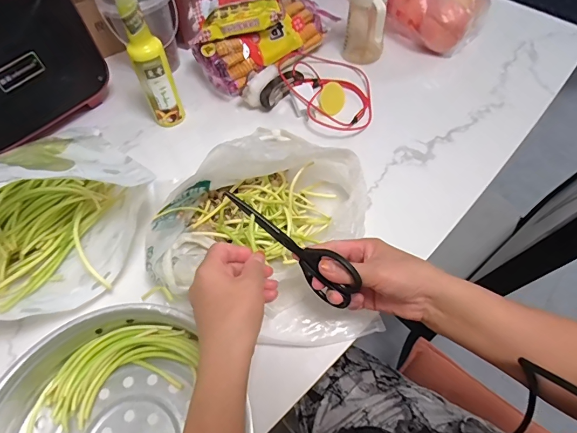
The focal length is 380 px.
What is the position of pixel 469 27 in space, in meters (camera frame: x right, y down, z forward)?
(0.340, -0.354, 0.721)

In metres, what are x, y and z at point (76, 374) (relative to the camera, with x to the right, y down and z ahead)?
(-0.232, 0.173, 0.420)

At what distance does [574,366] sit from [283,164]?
1.140ft

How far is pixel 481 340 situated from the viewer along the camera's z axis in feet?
1.136

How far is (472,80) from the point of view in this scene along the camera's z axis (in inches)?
28.62

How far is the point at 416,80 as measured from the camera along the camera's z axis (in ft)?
2.568

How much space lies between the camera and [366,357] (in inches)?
24.64

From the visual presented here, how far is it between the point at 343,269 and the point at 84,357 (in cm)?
30.8

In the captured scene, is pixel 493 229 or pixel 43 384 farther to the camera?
pixel 493 229

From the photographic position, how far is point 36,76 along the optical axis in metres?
0.581

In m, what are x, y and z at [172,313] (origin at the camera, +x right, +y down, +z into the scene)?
(-0.123, 0.103, 0.407)

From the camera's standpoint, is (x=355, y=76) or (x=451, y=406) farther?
(x=355, y=76)

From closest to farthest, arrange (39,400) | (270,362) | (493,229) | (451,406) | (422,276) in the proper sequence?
(422,276)
(39,400)
(451,406)
(270,362)
(493,229)

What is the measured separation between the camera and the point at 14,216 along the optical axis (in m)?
0.484

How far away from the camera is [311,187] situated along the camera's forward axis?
55.5cm

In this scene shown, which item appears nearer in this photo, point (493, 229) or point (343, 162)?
point (343, 162)

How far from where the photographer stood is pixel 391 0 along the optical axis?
2.327 ft

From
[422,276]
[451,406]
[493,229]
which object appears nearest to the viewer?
[422,276]

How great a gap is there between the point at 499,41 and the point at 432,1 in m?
0.177

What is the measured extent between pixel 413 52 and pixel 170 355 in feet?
2.265

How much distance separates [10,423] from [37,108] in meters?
0.448

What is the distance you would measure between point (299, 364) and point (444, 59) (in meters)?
0.613

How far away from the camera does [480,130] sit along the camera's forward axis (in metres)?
0.622
